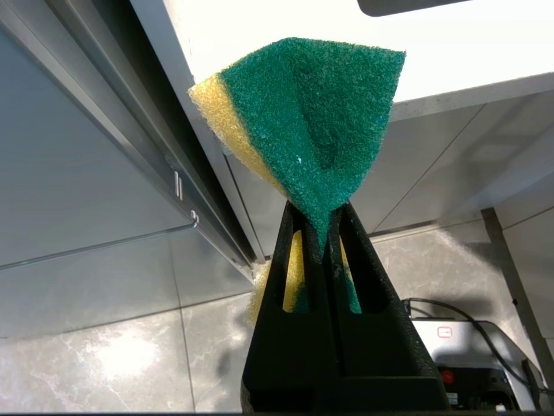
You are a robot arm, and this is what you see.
- Which is the more distant of the tiled floor at (90, 358) and pixel (437, 322)?
- The tiled floor at (90, 358).
- Which is further off, pixel (397, 17) or pixel (434, 311)?
- Pixel (434, 311).
- quick q: pixel (53, 349) farther from cam than pixel (194, 204)?
- Yes.
- Could you tell me how far apart the tiled floor at (90, 358) and pixel (479, 270) really are?
- 116.7 cm.
- Along the viewing direction, how far away is pixel (479, 270)?
- 112.5 cm.
- Estimate the distance from the camera to pixel (240, 38).
- 36.8 cm.
- If you measured straight from pixel (194, 204) to pixel (397, 17) with a ruler, what would you get?
- 28.8 cm.
